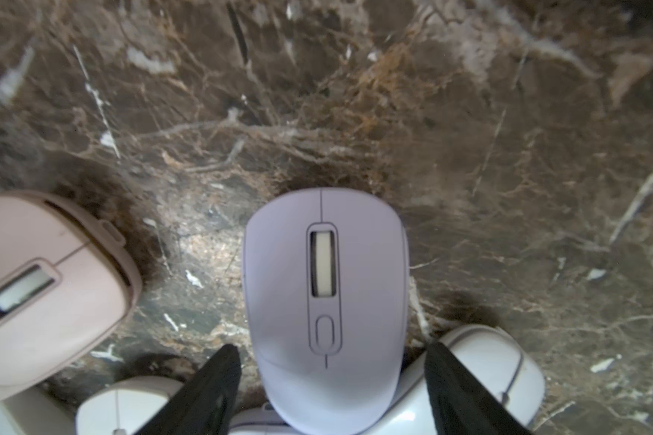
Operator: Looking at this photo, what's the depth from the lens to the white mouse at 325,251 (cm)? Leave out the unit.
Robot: 8.2
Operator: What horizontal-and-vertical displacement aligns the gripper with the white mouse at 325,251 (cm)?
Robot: 0.3 left / 4.1 up
